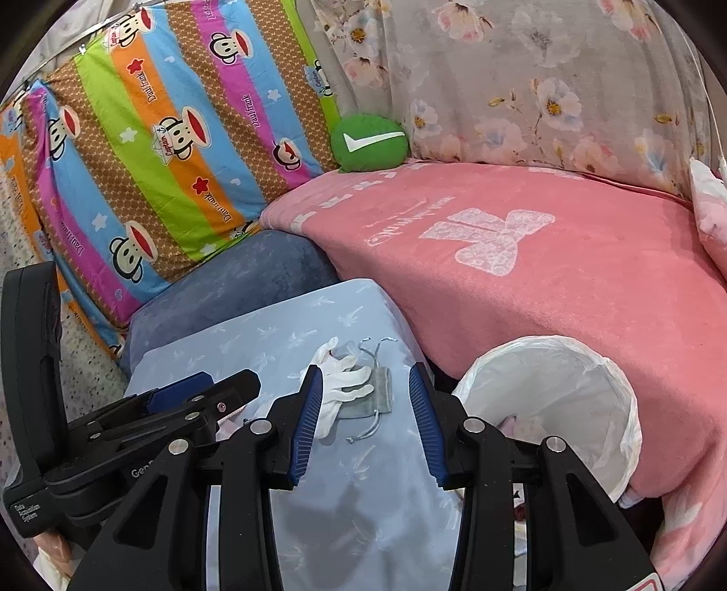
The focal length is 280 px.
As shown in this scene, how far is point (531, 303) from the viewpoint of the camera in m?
0.345

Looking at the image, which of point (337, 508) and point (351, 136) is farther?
point (351, 136)

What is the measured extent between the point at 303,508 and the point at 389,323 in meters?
0.304

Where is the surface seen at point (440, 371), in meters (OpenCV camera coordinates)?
(0.157, 0.137, 0.566)

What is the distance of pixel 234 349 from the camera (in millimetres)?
497

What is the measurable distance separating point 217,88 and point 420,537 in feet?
4.210

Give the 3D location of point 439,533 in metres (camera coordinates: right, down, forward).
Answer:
(0.069, 0.214, 0.194)

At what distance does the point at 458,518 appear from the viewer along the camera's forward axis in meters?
0.201

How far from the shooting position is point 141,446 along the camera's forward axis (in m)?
0.067

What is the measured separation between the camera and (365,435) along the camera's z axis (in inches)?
11.96

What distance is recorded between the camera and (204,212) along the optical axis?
0.898 metres

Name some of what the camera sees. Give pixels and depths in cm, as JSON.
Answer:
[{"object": "green round pillow", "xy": [370, 142], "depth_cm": 110.2}, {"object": "white glove", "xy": [345, 383], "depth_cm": 35.7}, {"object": "grey drawstring pouch", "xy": [379, 394], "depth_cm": 33.4}, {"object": "light-blue cloth-covered table", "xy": [281, 336], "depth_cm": 49.6}, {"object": "striped monkey-print cover", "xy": [160, 137], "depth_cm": 64.7}, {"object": "white-lined trash bin", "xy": [553, 394], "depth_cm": 34.2}]

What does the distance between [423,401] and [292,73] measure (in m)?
1.325

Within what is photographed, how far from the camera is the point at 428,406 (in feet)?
0.314

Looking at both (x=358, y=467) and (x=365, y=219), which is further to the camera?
(x=365, y=219)

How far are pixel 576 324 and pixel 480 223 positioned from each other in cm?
31.7

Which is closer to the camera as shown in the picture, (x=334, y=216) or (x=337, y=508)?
(x=337, y=508)

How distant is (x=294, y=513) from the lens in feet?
0.790
